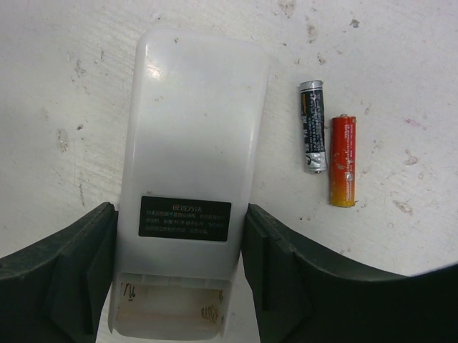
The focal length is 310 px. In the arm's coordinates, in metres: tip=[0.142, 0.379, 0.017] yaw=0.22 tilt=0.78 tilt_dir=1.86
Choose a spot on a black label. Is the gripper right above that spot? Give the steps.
Black label: at (175, 218)
Where the gripper would land: (178, 209)
Gap right in the picture ≈ 0.001 m
Gap up in the picture ≈ 0.001 m
Picture right, in the arm's axes = (cos(yaw), sin(yaw)) = (cos(0.22), sin(0.22)) = (0.976, 0.218)
Picture up, in the arm's axes = (-sin(yaw), cos(yaw)) = (-0.218, 0.976)
Move = gap right * picture right + gap up * picture up = 0.001 * (0.976, 0.218) + 0.001 * (-0.218, 0.976) = (0.001, 0.001) m
Target = tip + move = (0.142, 0.379) + (0.001, 0.001) = (0.143, 0.380) m
Distance to move = sqrt(0.001^2 + 0.001^2) = 0.001 m
Lined up (within 0.02 m)? 0.001 < 0.02, so yes
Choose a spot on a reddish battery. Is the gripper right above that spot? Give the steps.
Reddish battery: at (342, 169)
Where the gripper would land: (178, 209)
Gap right in the picture ≈ 0.076 m
Gap up in the picture ≈ 0.019 m
Picture right, in the arm's axes = (cos(yaw), sin(yaw)) = (cos(0.22), sin(0.22)) = (0.976, 0.218)
Picture up, in the arm's axes = (-sin(yaw), cos(yaw)) = (-0.218, 0.976)
Move = gap right * picture right + gap up * picture up = 0.076 * (0.976, 0.218) + 0.019 * (-0.218, 0.976) = (0.070, 0.035) m
Target = tip + move = (0.142, 0.379) + (0.070, 0.035) = (0.212, 0.414) m
Distance to move = sqrt(0.070^2 + 0.035^2) = 0.078 m
Lined up (within 0.02 m)? 0.078 >= 0.02, so no
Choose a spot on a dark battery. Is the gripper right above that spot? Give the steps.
Dark battery: at (310, 88)
Where the gripper would land: (178, 209)
Gap right in the picture ≈ 0.061 m
Gap up in the picture ≈ 0.056 m
Picture right, in the arm's axes = (cos(yaw), sin(yaw)) = (cos(0.22), sin(0.22)) = (0.976, 0.218)
Picture up, in the arm's axes = (-sin(yaw), cos(yaw)) = (-0.218, 0.976)
Move = gap right * picture right + gap up * picture up = 0.061 * (0.976, 0.218) + 0.056 * (-0.218, 0.976) = (0.047, 0.068) m
Target = tip + move = (0.142, 0.379) + (0.047, 0.068) = (0.189, 0.447) m
Distance to move = sqrt(0.047^2 + 0.068^2) = 0.083 m
Lined up (within 0.02 m)? 0.083 >= 0.02, so no
